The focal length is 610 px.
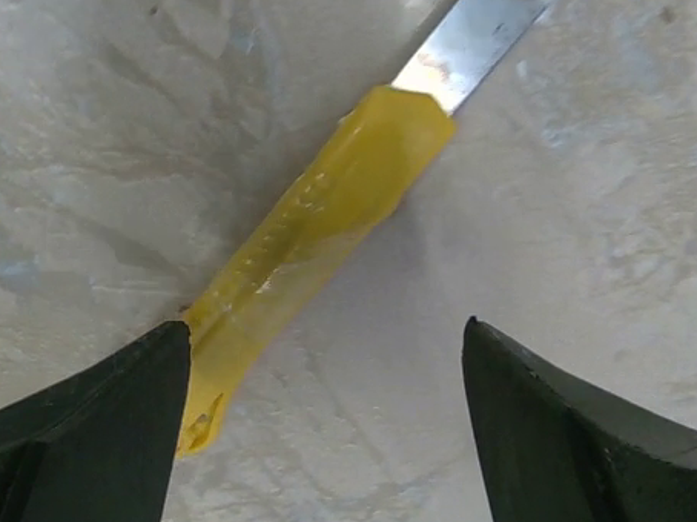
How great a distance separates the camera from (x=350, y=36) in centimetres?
13.3

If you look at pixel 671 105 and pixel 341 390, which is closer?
pixel 671 105

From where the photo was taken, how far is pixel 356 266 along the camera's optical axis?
169 mm

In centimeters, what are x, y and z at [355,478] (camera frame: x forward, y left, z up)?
(22.4, -0.2, -8.0)

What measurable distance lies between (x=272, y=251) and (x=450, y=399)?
0.107 m

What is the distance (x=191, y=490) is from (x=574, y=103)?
0.579 ft

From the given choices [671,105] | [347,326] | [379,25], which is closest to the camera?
[379,25]

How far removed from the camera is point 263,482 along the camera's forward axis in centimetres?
21.7

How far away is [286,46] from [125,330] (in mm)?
91

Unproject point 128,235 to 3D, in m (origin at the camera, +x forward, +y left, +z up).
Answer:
(0.152, 0.056, 0.006)

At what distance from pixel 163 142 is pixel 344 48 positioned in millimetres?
47

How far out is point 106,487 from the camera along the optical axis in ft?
0.301

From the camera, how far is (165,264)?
0.520 feet

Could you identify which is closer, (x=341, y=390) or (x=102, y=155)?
(x=102, y=155)

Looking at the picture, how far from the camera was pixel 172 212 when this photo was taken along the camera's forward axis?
0.494ft

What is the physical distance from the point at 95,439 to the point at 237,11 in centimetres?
8.9

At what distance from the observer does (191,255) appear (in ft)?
0.519

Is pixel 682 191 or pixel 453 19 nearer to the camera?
pixel 453 19

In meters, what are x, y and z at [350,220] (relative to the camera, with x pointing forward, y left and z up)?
(0.127, 0.000, 0.009)

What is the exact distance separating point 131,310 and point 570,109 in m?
0.127

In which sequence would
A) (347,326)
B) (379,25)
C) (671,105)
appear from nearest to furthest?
(379,25)
(671,105)
(347,326)

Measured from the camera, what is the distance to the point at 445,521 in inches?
9.84

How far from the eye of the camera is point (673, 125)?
160mm
